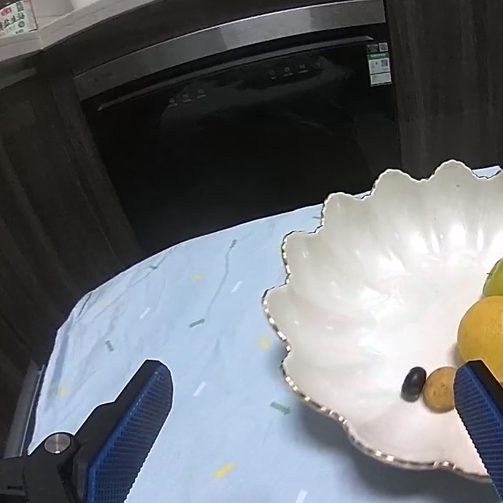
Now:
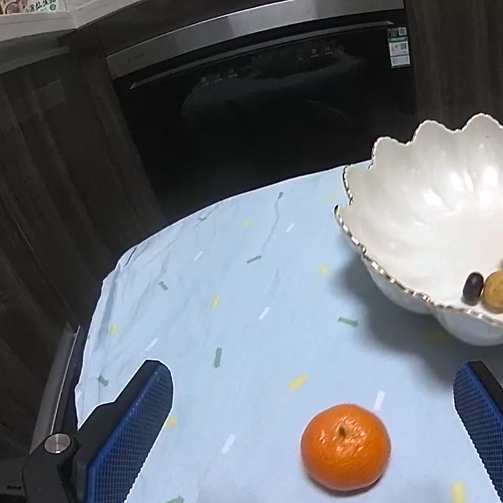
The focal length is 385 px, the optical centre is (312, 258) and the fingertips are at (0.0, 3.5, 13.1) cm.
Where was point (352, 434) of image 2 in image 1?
out of view
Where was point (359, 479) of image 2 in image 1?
out of view
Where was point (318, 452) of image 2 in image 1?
out of view
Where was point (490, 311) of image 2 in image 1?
[430, 412]
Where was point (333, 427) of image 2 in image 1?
out of view
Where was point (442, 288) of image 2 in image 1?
[381, 379]
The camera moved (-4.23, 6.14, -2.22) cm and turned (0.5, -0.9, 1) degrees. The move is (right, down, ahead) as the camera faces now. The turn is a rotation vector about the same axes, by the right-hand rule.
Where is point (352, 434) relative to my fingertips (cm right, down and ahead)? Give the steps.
In image 1: out of view, so can't triangulate
Depth by eye ≈ 17.3 cm
Right of the camera ≈ 1.9 cm
Down from the camera ≈ 8.5 cm
From the fingertips = (right, down, depth) - fingertips = (1.9, 8.5, 17.3) - (0.0, 3.5, 13.1) = (1.9, 5.0, 4.2) cm
If I closed now, would that point be between the fingertips? no
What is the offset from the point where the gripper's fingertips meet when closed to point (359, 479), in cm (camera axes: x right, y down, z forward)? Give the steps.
In image 1: out of view, so can't triangulate
Depth by eye ≈ 16.6 cm
Right of the camera ≈ 2.3 cm
Down from the camera ≈ 10.9 cm
From the fingertips = (right, down, depth) - fingertips = (2.3, 10.9, 16.6) - (0.0, 3.5, 13.1) = (2.3, 7.4, 3.5) cm
If I closed now, would that point be between the fingertips? no
